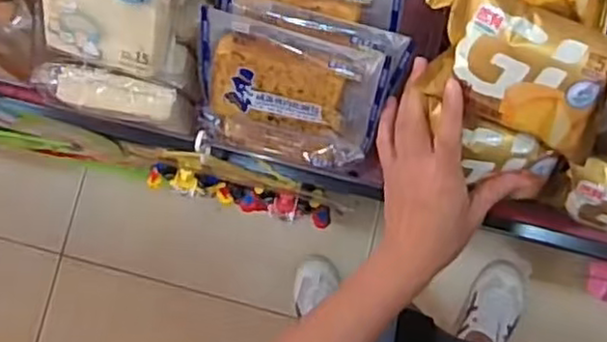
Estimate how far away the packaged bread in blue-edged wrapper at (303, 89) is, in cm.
58.6
